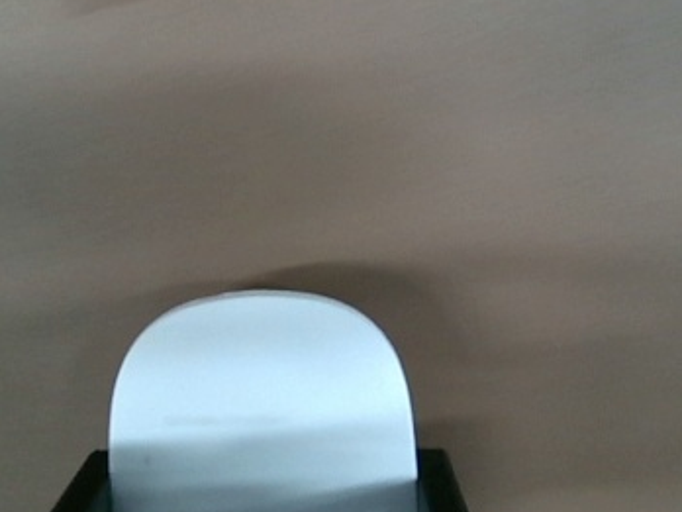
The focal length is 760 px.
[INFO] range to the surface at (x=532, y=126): 0.153 m
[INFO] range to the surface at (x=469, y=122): 0.153 m
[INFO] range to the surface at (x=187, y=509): 0.148 m
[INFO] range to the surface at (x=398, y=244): 0.159 m
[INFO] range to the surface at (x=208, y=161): 0.153 m
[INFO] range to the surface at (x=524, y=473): 0.175 m
